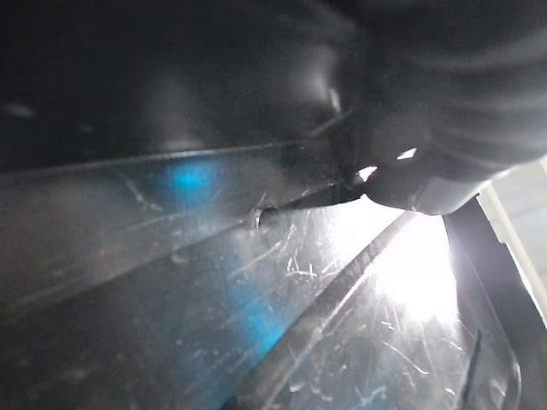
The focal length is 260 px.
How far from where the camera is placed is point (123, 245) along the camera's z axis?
0.076 metres

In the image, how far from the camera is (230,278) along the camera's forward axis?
8.9 cm

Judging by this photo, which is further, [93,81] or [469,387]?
[469,387]

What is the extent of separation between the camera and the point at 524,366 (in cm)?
16.1

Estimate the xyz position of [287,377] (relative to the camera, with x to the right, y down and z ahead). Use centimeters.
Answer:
(0.1, 5.6, 8.8)

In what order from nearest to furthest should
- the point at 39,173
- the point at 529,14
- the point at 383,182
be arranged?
the point at 529,14, the point at 39,173, the point at 383,182

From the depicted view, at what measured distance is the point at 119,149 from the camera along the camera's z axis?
75mm

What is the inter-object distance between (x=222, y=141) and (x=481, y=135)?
3.03 inches

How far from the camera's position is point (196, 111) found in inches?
3.06

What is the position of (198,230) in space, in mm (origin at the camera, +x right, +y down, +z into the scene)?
(-29, 5, 86)

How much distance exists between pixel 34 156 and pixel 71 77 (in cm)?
2.3

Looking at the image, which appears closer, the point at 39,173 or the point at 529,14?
the point at 529,14

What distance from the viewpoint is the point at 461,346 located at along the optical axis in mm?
130

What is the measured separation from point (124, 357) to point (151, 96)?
69 mm

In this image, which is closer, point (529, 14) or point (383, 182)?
point (529, 14)

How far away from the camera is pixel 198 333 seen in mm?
78

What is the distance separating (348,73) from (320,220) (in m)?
0.052

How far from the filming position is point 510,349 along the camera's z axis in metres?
0.163

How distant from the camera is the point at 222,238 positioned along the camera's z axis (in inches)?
3.54

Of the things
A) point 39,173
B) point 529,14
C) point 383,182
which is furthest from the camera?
point 383,182

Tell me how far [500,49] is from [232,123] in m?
0.070

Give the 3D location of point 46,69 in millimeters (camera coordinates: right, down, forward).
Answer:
(-53, -32, 57)
